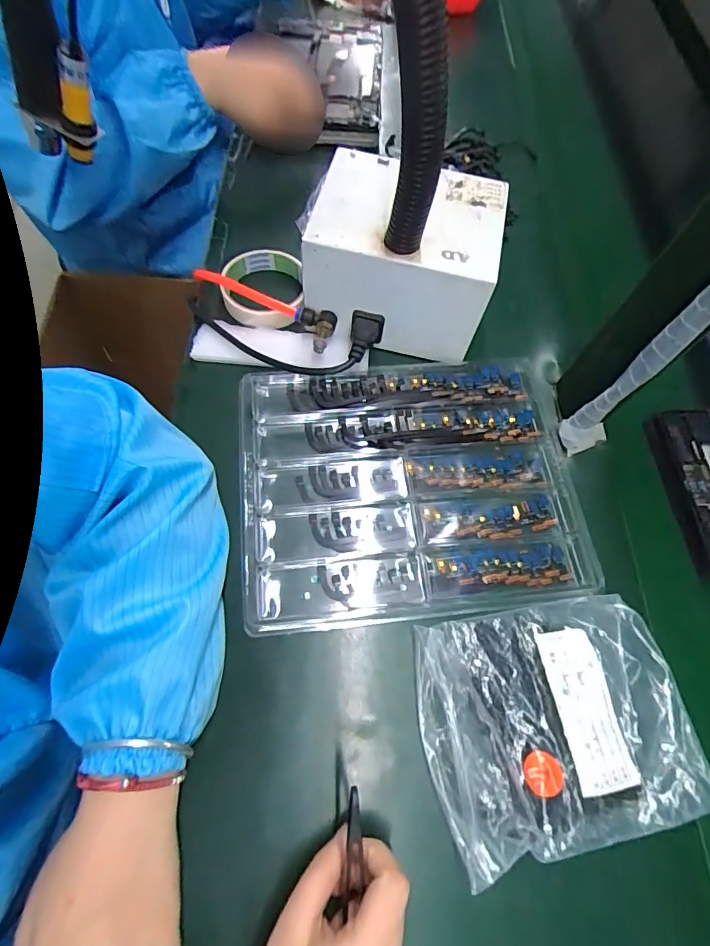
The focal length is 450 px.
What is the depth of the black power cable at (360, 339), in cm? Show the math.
Edge pixels: (196, 323), (384, 321)
Actual span ≈ 16.8 cm
Apparent span = sqrt((384 - 196)^2 + (323 - 321)^2) = 188 px
Depth = focal length * actual span / apparent span = 450 * 16.8 / 188 = 40.2 cm
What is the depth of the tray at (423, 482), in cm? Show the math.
Edge pixels: (239, 511), (582, 511)
Actual span ≈ 28.5 cm
Apparent span = 582 - 239 = 343 px
Depth = focal length * actual span / apparent span = 450 * 28.5 / 343 = 37.4 cm
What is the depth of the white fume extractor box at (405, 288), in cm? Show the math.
Edge pixels: (300, 237), (498, 279)
Actual span ≈ 18.2 cm
Apparent span = sqrt((498 - 300)^2 + (279 - 237)^2) = 202 px
Depth = focal length * actual span / apparent span = 450 * 18.2 / 202 = 40.5 cm
